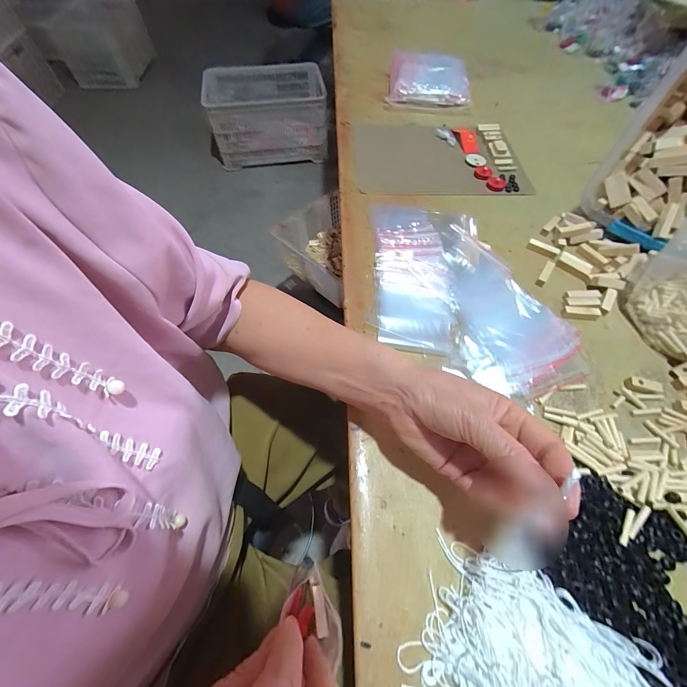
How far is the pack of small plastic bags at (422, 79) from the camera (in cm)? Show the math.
Edges: (389, 76), (469, 84)
Actual size ≈ 17.8 cm
Size in the image = √((469 − 389)² + (84 − 76)²) = 80 px
Focal length ≈ 310 px
Distance from the camera = focal length × actual size / size in the image = 310 × 17.8 / 80 = 69.0 cm
